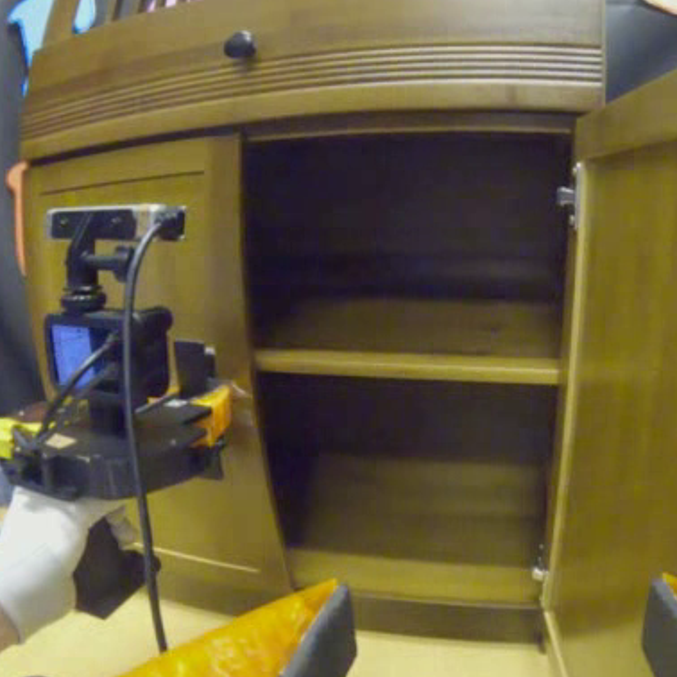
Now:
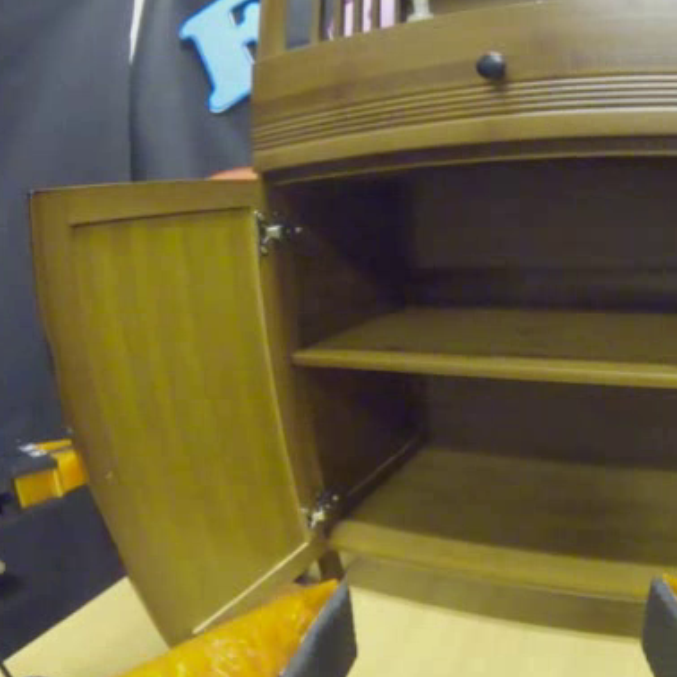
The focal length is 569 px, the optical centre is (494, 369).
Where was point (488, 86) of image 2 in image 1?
[237, 66]
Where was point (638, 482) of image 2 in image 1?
[424, 475]
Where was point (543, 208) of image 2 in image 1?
[326, 194]
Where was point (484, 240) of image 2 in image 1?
[266, 228]
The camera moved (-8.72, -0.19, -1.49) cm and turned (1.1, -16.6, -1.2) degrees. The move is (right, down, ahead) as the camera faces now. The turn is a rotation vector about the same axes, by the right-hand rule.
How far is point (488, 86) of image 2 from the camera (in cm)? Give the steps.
Match in image 1: (237, 66)
Lens distortion: too large to triangulate
Depth by eye: about 45.0 cm
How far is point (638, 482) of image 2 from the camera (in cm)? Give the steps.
Match in image 1: (424, 475)
Lens distortion: too large to triangulate
Depth by eye: about 84.2 cm
